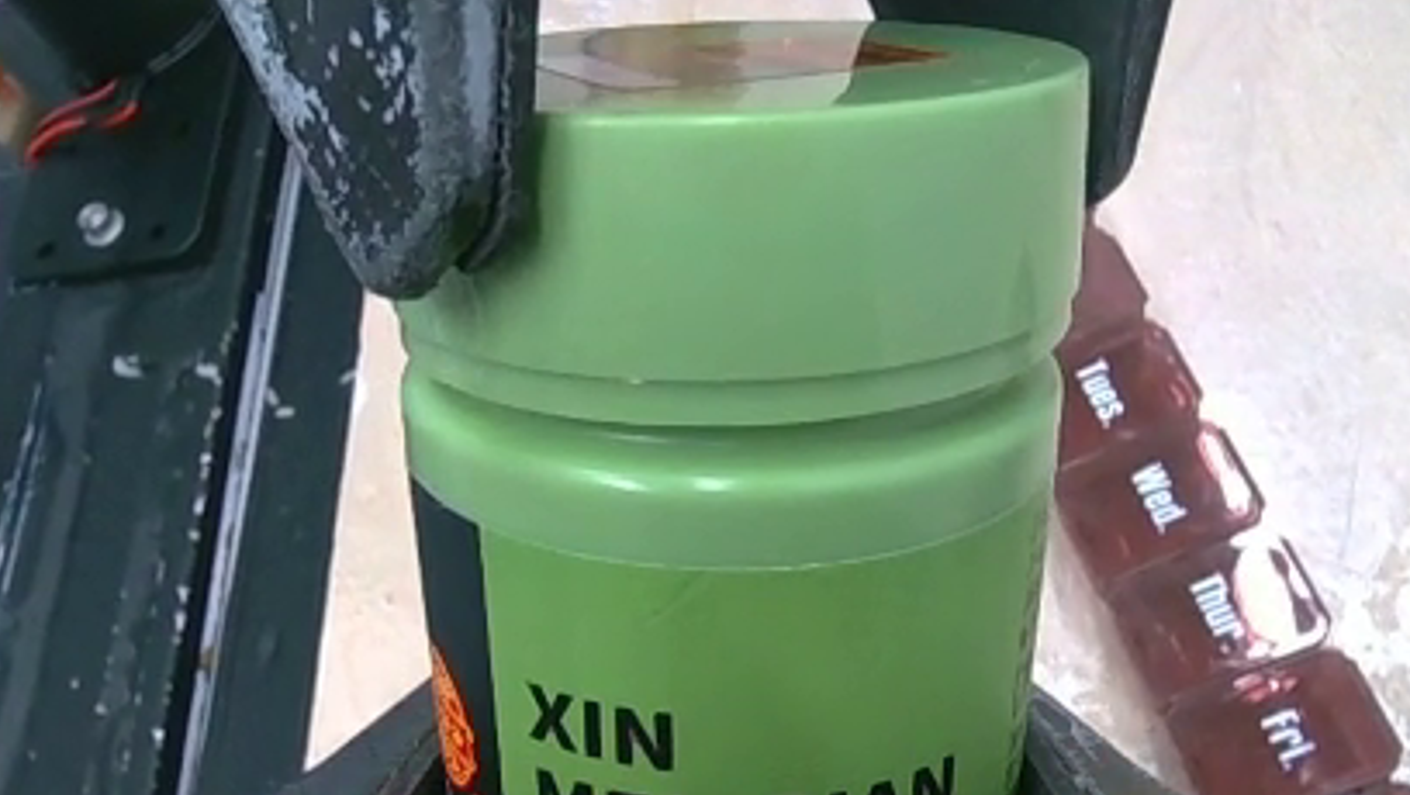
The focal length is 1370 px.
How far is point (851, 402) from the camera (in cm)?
8.0
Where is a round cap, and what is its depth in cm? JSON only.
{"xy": [803, 222], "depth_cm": 7.5}
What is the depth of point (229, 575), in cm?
37.5
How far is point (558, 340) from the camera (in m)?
0.079
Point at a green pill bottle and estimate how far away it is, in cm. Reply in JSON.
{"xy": [734, 423], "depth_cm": 7.9}
